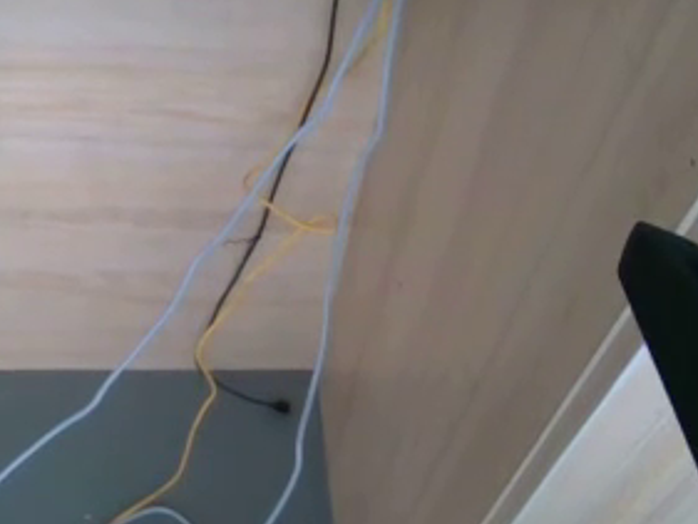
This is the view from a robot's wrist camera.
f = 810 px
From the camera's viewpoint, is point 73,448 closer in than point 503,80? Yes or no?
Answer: no
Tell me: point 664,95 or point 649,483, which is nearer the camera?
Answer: point 664,95
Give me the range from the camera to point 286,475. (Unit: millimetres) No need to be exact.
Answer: 1064 millimetres
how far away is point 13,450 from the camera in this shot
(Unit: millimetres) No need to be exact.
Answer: 1021 millimetres
